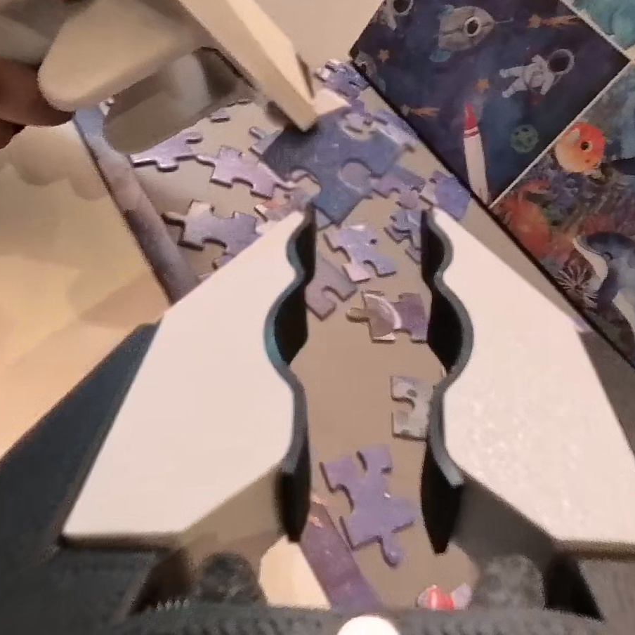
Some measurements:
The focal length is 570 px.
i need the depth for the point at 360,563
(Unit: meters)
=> Around 0.203 m
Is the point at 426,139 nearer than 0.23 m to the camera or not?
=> No
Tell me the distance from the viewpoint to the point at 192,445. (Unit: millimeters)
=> Around 77 mm
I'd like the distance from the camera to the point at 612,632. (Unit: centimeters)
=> Around 5.2 cm
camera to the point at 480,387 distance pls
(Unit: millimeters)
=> Around 82 mm
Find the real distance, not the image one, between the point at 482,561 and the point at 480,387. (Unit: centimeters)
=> Around 2.3 cm
